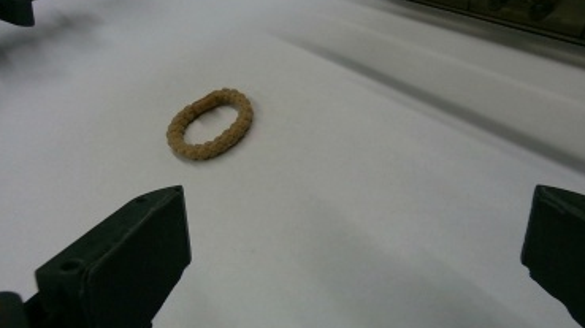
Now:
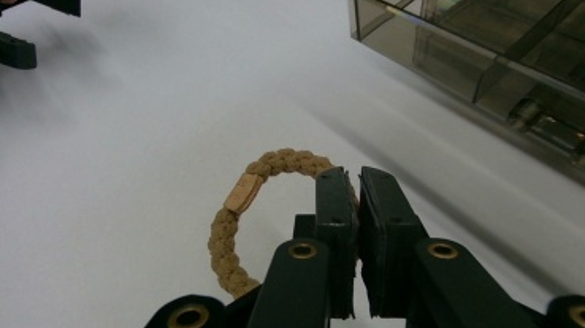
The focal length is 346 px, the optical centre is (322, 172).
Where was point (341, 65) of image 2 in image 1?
[314, 3]
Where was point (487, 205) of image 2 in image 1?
[450, 83]
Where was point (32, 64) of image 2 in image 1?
[30, 20]
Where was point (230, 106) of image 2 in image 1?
[209, 45]
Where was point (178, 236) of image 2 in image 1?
[150, 142]
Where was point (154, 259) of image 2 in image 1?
[126, 160]
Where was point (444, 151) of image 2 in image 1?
[409, 49]
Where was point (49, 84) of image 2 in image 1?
[51, 52]
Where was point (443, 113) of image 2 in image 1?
[409, 23]
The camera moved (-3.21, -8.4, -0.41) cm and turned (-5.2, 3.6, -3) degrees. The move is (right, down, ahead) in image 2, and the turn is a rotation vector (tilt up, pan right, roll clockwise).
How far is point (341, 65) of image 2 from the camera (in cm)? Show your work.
In image 1: (314, 3)
Lens distortion: small
With the camera's turn undone = (314, 3) rotated by (5.2, -3.6, 3) degrees = (301, -39)
Disparity in y = -39 − 65 = -104 px
Pixels from centre = -39 − 172 = -211 px
Depth = (focal length × move down − pixels from centre × move ahead) / disparity = (346 × (-8.4) − (-211) × (-0.41)) / (-104) = (-2906.4 − 86.51) / (-104) = -2992.91 / (-104) = 28.8 cm
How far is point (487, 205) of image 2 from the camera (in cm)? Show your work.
In image 1: (450, 83)
Lens distortion: small
With the camera's turn undone = (450, 83) rotated by (5.2, -3.6, 3) degrees = (434, 57)
Disparity in y = 57 − 205 = -148 px
Pixels from centre = 57 − 172 = -115 px
Depth = (focal length × move down − pixels from centre × move ahead) / disparity = (346 × (-8.4) − (-115) × (-0.41)) / (-148) = (-2906.4 − 47.15) / (-148) = -2953.55 / (-148) = 20.0 cm
